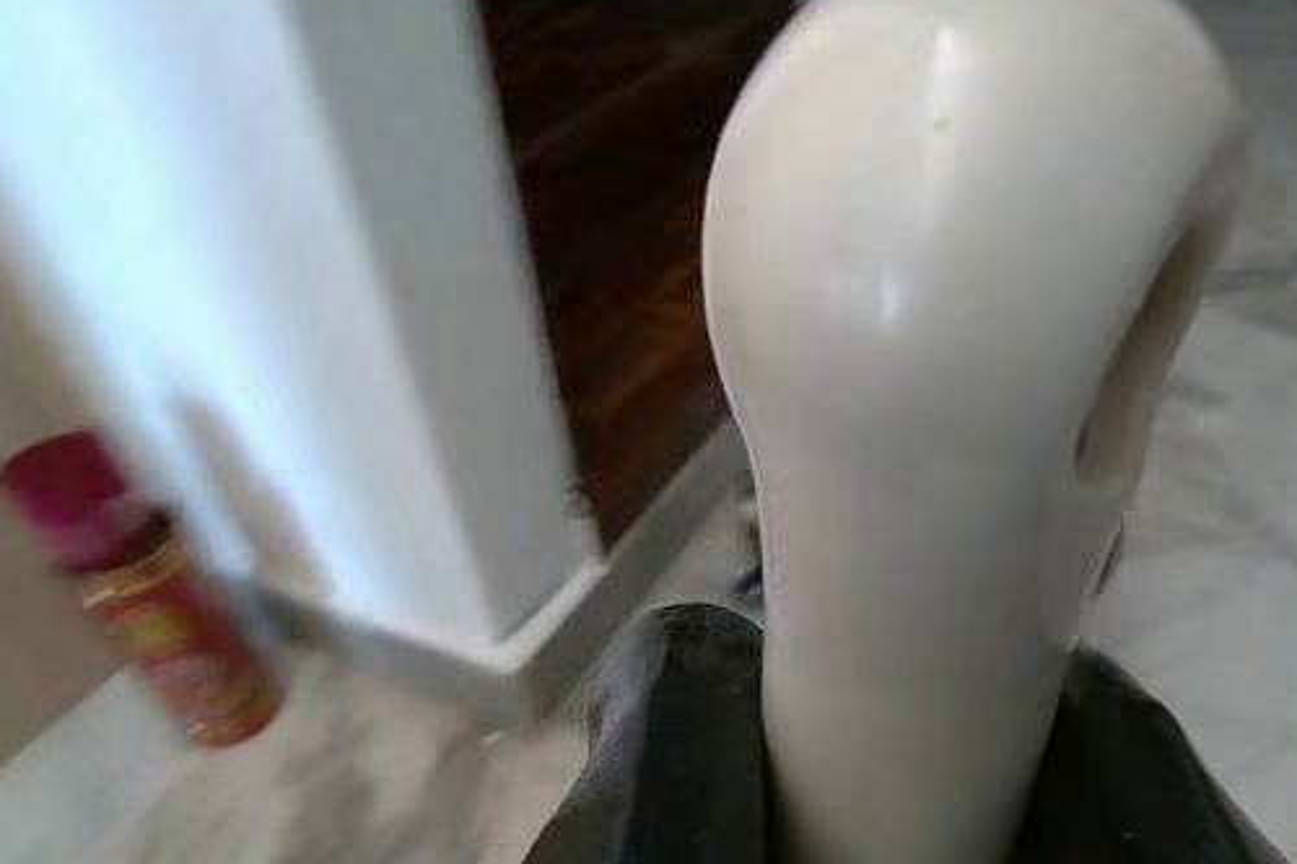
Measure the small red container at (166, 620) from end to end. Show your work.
True span ≈ 31.9 cm
Edge pixels: (42, 443), (248, 736)
Span in the image = sqrt((248 - 42)^2 + (736 - 443)^2) = 358 px
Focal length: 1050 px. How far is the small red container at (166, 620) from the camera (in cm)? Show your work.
Depth = focal length * true span / span in the image = 1050 * 31.9 / 358 = 93.6 cm
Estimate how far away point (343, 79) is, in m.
0.657
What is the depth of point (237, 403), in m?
0.868
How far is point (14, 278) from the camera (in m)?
0.890
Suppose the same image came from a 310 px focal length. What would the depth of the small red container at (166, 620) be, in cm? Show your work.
Depth = focal length * true span / span in the image = 310 * 31.9 / 358 = 27.6 cm
